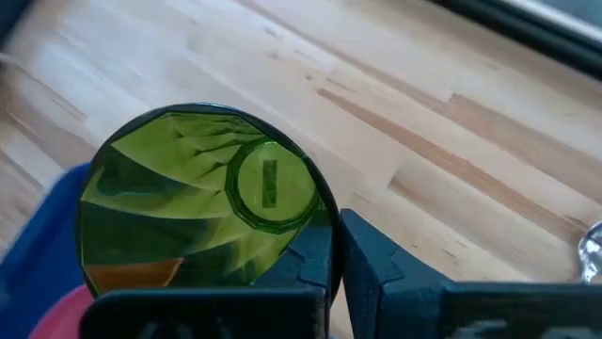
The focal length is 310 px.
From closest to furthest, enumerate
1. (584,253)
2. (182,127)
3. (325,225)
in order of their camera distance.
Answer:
1. (325,225)
2. (182,127)
3. (584,253)

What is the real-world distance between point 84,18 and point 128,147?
1.322ft

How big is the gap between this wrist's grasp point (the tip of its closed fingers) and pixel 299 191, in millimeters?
17

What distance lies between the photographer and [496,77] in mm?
294

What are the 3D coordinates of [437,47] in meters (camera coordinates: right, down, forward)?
(0.132, -0.123, 0.307)

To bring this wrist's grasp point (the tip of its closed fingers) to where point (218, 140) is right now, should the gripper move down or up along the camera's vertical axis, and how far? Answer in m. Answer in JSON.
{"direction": "up", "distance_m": 0.029}

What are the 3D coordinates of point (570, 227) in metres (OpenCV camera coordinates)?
(0.233, 0.051, 0.268)

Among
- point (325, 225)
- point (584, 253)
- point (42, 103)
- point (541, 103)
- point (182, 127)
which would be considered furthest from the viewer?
point (42, 103)

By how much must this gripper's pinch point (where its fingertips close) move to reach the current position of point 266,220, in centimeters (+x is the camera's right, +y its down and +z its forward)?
(-2.6, 0.1, 0.7)

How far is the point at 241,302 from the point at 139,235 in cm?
9.9

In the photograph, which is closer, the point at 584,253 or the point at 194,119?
the point at 194,119

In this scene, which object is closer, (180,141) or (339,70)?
(180,141)

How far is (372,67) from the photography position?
0.317 meters

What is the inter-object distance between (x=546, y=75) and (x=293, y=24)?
0.257 metres

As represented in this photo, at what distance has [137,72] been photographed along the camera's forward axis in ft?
1.200

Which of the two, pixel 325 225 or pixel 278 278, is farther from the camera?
pixel 325 225

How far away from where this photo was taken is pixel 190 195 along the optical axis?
0.387ft

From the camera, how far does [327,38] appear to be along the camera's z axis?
0.329 metres

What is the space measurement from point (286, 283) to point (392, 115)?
275mm

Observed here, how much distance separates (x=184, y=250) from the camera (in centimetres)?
11.7

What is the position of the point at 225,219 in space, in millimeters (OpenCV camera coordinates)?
(-32, 20, 119)

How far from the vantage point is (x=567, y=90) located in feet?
0.924

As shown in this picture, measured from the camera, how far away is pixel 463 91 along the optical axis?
0.977 ft

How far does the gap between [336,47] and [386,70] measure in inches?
2.31

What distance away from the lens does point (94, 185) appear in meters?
0.113

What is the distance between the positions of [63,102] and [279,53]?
28.2 centimetres

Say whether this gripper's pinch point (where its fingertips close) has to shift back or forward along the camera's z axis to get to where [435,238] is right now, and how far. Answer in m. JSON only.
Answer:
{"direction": "forward", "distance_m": 0.177}
